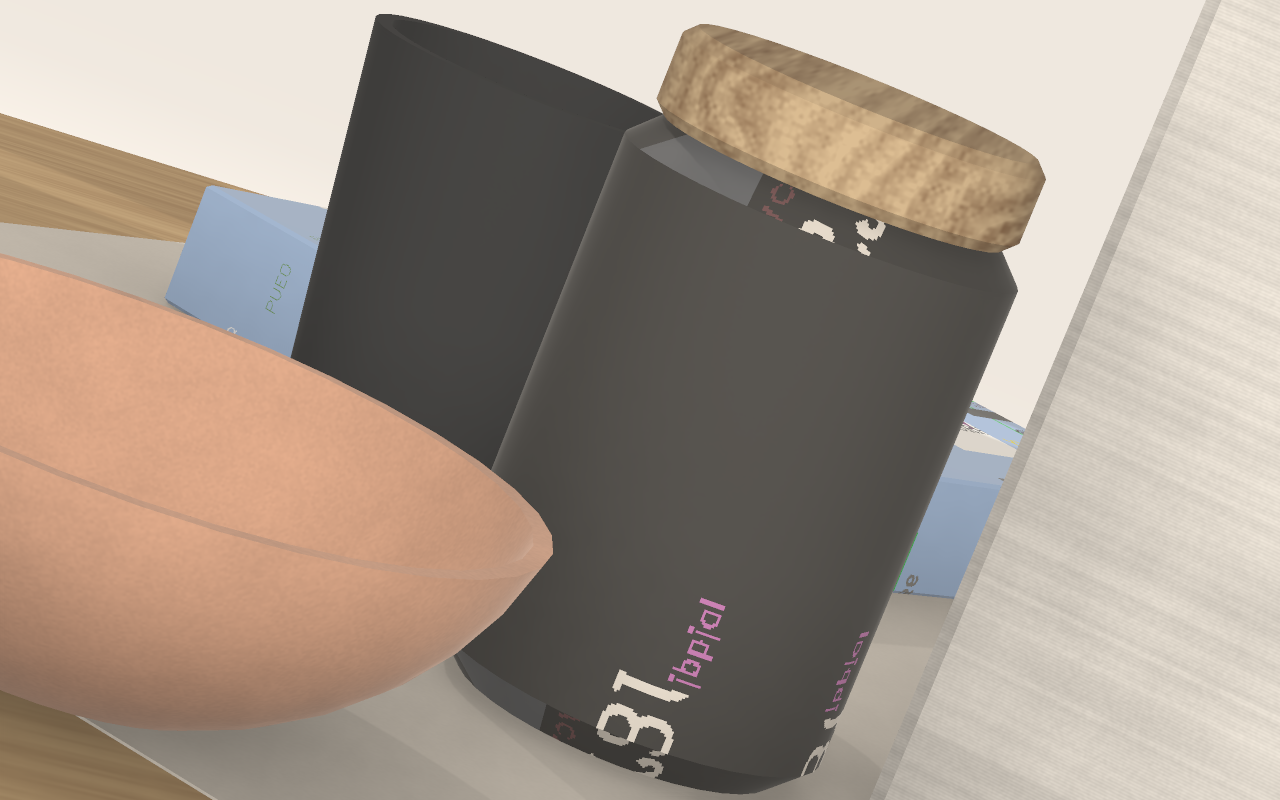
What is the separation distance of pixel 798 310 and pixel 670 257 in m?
0.022

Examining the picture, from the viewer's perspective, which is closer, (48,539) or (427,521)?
(48,539)

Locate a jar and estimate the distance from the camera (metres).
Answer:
(748,410), 0.604 metres

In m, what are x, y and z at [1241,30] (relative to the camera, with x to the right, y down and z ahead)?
(0.095, -0.058, 0.628)

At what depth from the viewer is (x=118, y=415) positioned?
2.012 ft

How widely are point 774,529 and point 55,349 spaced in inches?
4.48

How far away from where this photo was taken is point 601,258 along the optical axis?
2.030 feet

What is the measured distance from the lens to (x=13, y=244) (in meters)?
0.821

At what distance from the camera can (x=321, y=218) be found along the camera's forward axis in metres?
0.831

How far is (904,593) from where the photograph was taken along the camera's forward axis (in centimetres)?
82.8

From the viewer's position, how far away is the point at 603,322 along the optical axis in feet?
2.016

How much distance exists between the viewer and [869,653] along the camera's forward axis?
76.3cm

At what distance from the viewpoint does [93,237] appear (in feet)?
2.820

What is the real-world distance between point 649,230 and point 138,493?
0.088m

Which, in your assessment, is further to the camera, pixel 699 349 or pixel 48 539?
pixel 699 349

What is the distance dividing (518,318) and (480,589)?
0.567ft

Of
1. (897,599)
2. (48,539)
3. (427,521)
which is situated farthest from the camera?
(897,599)

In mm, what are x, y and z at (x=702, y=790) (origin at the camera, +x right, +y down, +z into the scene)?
(10, 61, 626)
